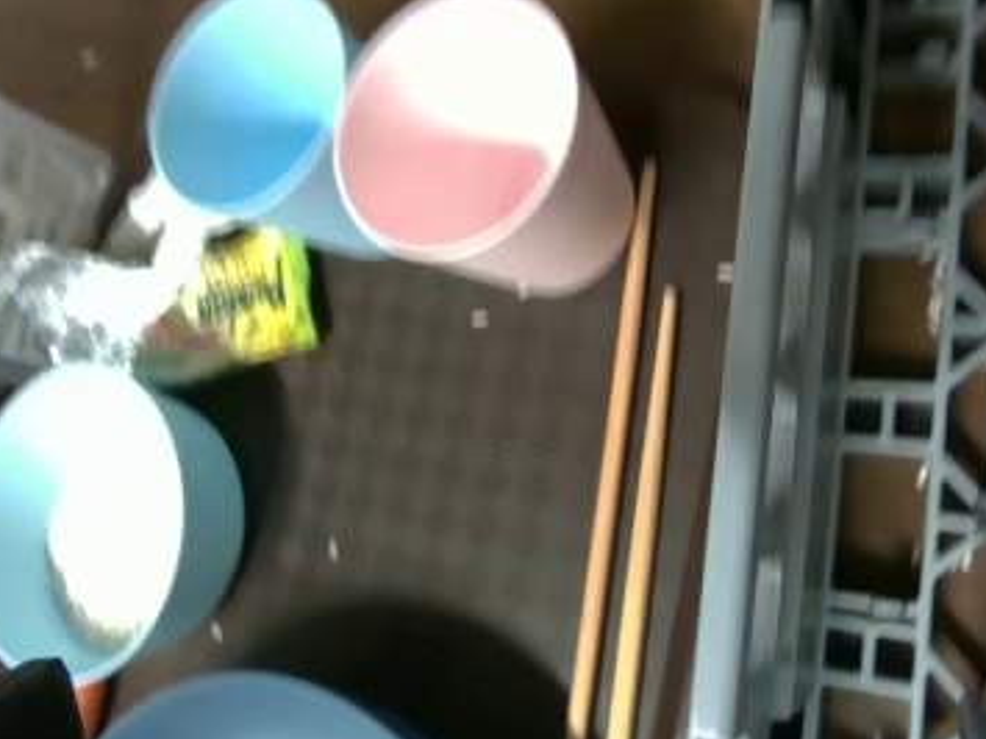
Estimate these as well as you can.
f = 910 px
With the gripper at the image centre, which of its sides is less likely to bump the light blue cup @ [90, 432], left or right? right
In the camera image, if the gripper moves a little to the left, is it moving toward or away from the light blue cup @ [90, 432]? toward
